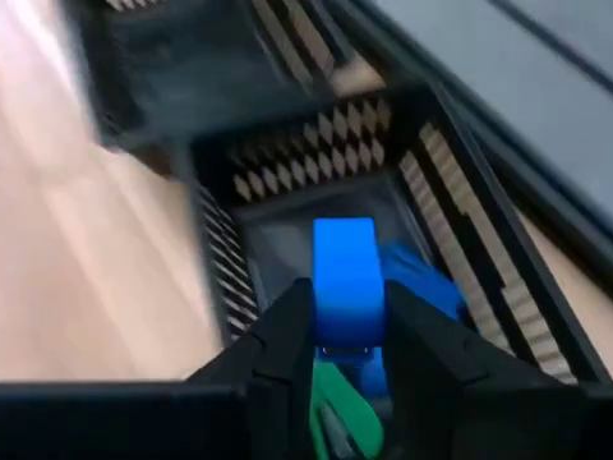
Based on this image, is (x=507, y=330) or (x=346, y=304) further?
(x=507, y=330)

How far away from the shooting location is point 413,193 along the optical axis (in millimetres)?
203

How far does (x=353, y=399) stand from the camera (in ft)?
0.500

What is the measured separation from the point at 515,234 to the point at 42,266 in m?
0.203

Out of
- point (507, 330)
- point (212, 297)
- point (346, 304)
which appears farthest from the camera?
point (507, 330)

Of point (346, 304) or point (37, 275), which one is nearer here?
point (346, 304)

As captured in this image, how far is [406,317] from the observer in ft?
0.270

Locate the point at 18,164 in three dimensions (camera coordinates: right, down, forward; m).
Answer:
(-0.150, -0.034, 0.215)

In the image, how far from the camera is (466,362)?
0.064m

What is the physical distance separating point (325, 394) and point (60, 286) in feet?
0.422

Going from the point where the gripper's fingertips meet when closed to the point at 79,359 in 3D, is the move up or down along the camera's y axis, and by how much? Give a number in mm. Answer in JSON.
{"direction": "down", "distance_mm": 37}

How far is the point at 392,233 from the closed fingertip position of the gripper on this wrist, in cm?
9.9

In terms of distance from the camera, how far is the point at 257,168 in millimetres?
187

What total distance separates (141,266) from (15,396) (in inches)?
6.64

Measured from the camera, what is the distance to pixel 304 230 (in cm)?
20.2

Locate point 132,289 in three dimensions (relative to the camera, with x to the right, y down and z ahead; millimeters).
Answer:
(-79, 27, 189)

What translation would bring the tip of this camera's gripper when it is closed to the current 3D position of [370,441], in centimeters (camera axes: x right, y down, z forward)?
(1.2, 5.7, 3.8)

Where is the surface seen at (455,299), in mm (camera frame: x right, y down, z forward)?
(61, 29, 169)

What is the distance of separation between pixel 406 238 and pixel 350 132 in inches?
2.28

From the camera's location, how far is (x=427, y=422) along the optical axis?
2.84 inches

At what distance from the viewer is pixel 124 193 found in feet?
0.686

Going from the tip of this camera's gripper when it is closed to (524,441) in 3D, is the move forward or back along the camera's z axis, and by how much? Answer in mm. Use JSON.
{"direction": "back", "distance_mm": 64}

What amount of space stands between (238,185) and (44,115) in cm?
12.6

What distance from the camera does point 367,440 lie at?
5.79 inches

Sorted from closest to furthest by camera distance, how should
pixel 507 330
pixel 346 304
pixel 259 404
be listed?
pixel 259 404 < pixel 346 304 < pixel 507 330

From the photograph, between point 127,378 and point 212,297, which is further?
point 127,378

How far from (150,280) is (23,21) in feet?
0.645
